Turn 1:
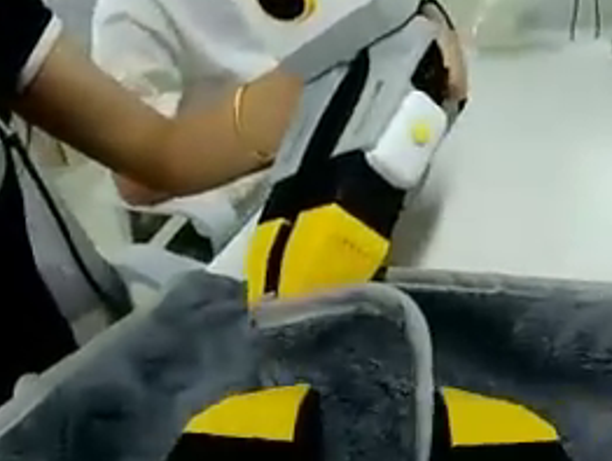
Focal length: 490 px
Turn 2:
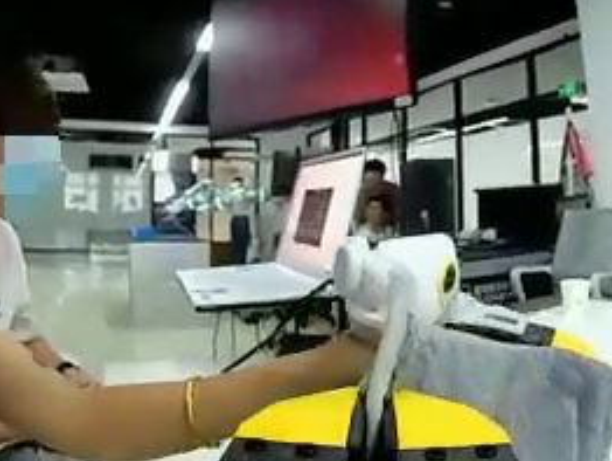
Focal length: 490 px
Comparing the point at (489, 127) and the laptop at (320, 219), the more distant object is the point at (489, 127).
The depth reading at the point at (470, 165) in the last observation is 473.5 centimeters.
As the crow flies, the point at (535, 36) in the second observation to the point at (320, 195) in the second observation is 376.4 centimeters.
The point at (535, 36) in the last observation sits 374.8 centimeters from the camera.
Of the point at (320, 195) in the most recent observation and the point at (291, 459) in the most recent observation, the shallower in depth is the point at (291, 459) in the most recent observation.
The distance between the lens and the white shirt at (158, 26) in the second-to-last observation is 58.0 centimeters.
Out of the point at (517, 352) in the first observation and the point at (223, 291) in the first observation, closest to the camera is the point at (517, 352) in the first observation.
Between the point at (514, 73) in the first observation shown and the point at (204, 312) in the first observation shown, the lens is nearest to the point at (204, 312) in the first observation shown.
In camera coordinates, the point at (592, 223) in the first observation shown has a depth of 23.9 centimeters.
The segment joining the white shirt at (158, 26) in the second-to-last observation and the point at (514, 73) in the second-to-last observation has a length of 44.5 centimeters.
